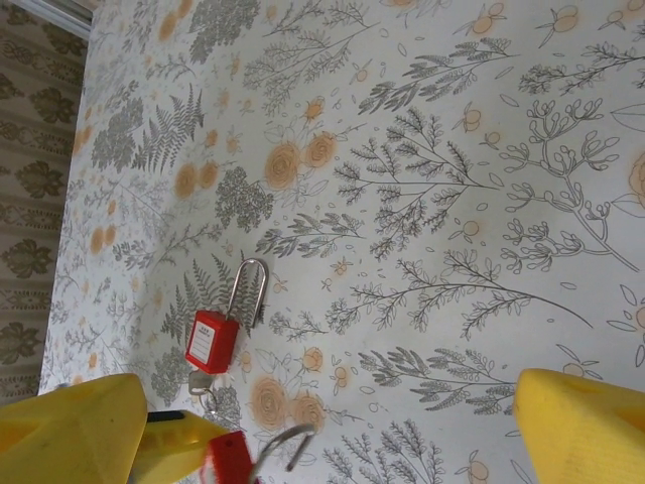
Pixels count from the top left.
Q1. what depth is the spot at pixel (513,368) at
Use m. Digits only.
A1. 0.207

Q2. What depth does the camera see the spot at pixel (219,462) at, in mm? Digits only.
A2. 213

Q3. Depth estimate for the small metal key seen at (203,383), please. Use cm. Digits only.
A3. 34.7

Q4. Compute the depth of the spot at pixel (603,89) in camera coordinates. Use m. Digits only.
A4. 0.200

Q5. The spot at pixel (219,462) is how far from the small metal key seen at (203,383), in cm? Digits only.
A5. 14.3

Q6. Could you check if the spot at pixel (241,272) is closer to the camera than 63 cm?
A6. Yes.

